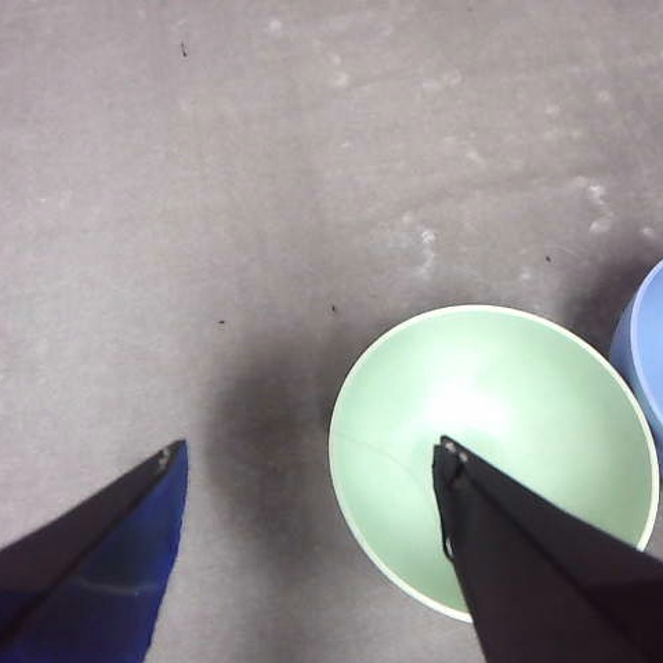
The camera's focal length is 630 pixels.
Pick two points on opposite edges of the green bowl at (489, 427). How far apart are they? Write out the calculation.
True span ≈ 15.2 cm
Edge pixels: (341, 512), (628, 390)
Apparent span = √((628 − 341)² + (512 − 390)²) = 312 px
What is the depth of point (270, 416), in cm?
38.5
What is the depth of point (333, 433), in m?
0.298
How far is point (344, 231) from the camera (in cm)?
43.9
